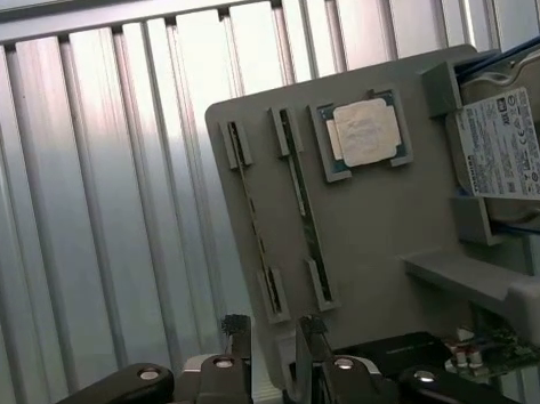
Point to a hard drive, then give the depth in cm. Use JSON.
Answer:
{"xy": [521, 138], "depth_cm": 25.6}

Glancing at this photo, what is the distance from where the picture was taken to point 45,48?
1.045ft

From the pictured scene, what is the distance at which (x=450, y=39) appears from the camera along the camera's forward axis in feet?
1.13

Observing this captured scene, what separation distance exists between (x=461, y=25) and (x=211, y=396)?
0.35 m

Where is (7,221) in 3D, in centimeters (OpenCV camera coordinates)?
(-19.5, 1.5, 32.0)

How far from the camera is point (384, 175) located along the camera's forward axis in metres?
0.34

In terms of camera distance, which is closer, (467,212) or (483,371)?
(483,371)

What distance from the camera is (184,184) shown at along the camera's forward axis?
1.085 feet

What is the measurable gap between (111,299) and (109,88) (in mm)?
157

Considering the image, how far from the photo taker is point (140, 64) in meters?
0.33

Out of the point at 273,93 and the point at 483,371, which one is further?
the point at 273,93

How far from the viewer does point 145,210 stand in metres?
0.33

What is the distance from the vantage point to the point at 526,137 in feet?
0.82

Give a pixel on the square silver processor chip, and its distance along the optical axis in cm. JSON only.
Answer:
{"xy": [365, 131], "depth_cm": 32.0}

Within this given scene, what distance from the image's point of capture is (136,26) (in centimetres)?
32.4

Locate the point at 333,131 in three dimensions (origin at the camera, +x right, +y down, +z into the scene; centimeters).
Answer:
(4.4, -4.9, 31.9)

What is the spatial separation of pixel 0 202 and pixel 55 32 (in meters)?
0.13

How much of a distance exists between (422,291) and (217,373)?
0.885ft

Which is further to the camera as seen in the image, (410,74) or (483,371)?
(410,74)
